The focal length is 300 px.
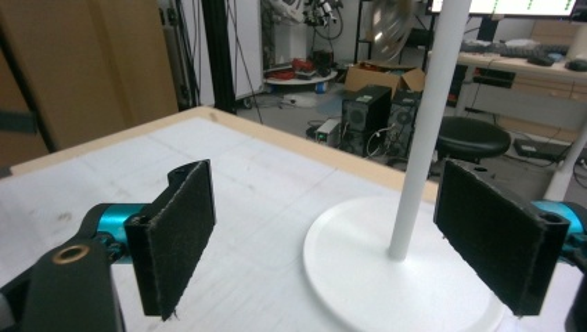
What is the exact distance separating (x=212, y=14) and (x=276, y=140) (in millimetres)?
1043

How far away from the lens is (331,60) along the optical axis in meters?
3.428

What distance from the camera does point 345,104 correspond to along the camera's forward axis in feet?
5.908

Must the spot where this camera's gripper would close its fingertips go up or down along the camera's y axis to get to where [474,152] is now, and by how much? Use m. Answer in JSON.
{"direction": "up", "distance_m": 0.050}

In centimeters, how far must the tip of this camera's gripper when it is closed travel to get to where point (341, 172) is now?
39.2

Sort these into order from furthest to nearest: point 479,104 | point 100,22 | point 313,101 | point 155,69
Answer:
point 313,101 > point 155,69 > point 479,104 > point 100,22

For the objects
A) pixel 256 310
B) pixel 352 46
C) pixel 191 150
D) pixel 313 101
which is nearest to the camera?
pixel 256 310

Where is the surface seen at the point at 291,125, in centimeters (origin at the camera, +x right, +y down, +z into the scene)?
(-1.6, -32.2, 241.2)

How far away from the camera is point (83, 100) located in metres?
1.643

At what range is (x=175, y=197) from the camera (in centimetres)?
7.5

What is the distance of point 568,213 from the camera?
71mm

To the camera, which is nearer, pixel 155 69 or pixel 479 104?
pixel 479 104

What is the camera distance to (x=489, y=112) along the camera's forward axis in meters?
1.792

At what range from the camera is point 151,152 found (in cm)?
56.5

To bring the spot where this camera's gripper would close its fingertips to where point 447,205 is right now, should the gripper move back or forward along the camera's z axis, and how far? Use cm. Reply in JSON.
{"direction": "back", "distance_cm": 1.8}

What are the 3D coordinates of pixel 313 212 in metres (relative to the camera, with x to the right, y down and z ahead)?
(0.027, 0.064, 0.410)

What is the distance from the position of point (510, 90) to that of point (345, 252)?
1.809 m

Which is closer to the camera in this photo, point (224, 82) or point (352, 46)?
point (224, 82)

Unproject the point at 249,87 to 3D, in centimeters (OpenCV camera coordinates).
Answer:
(-38.4, -68.5, 265.5)

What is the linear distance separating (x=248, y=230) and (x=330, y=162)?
21.1 centimetres

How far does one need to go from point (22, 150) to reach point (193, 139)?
1.575m

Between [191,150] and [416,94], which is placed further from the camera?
[416,94]

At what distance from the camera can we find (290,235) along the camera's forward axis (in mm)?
371

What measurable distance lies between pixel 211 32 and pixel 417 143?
139.4cm

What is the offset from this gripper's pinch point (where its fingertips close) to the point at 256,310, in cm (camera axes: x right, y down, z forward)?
(-4.4, 13.1, 17.2)

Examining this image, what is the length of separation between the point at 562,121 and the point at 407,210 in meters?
1.798

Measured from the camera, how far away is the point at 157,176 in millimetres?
491
